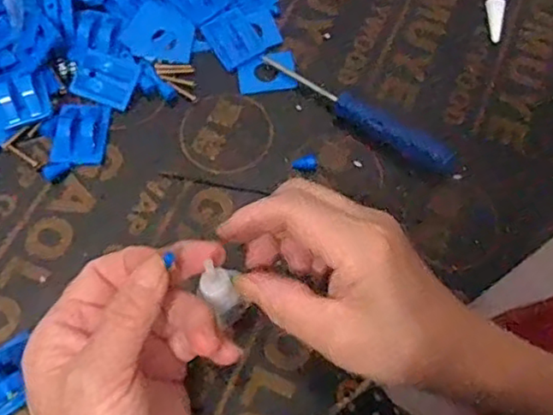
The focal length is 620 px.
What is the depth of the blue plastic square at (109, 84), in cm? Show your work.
Edges: (70, 68), (138, 82)
Actual span across the view ≈ 4.9 cm
Apparent span = √((138 − 70)² + (82 − 68)²) = 69 px
Distance from the camera = focal length × actual span / apparent span = 620 × 4.9 / 69 = 44.0 cm
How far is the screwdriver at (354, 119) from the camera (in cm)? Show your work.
Edges: (262, 62), (457, 171)
Actual span across the view ≈ 15.8 cm
Apparent span = √((457 − 262)² + (171 − 62)²) = 223 px
Distance from the camera = focal length × actual span / apparent span = 620 × 15.8 / 223 = 43.9 cm
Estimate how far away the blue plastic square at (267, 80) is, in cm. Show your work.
Edges: (237, 84), (297, 84)
Actual span across the view ≈ 4.4 cm
Apparent span = 297 − 237 = 60 px
Distance from the camera = focal length × actual span / apparent span = 620 × 4.4 / 60 = 45.5 cm
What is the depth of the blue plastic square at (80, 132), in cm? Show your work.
Edges: (80, 103), (80, 167)
Actual span across the view ≈ 4.3 cm
Apparent span = 167 − 103 = 64 px
Distance from the camera = focal length × actual span / apparent span = 620 × 4.3 / 64 = 41.7 cm
